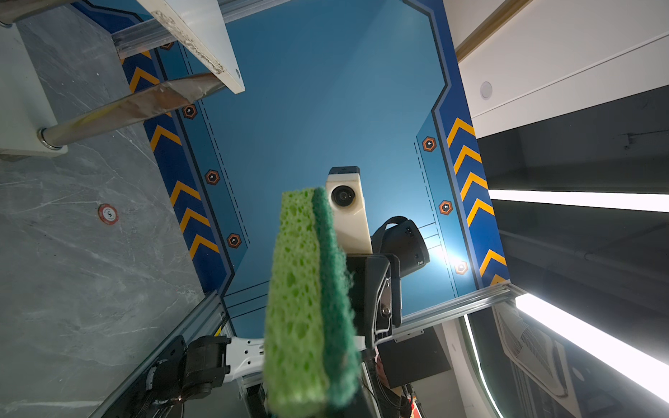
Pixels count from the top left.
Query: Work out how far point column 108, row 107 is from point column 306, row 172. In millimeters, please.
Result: That's roughly 487 mm.
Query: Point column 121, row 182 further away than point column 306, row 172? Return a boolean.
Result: False
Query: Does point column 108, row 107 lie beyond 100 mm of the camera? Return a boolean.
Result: True
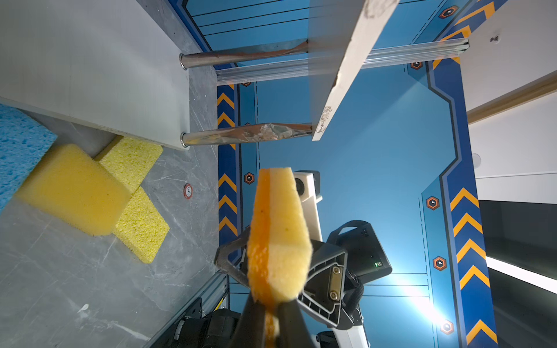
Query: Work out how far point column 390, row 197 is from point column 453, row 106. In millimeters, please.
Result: That's roughly 392 mm.
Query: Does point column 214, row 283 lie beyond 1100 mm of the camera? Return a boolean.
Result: False
